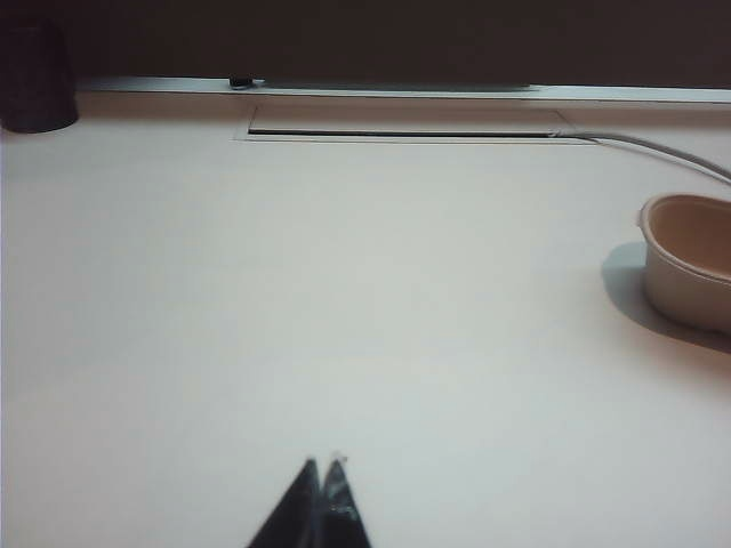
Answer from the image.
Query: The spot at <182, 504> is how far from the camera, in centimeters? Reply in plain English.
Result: Approximately 21.8 cm.
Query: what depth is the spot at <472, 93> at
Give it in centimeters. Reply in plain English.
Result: Depth: 69.0 cm.
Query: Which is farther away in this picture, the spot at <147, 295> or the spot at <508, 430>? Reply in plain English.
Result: Looks like the spot at <147, 295>.
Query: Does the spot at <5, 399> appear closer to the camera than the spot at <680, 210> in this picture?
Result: Yep.
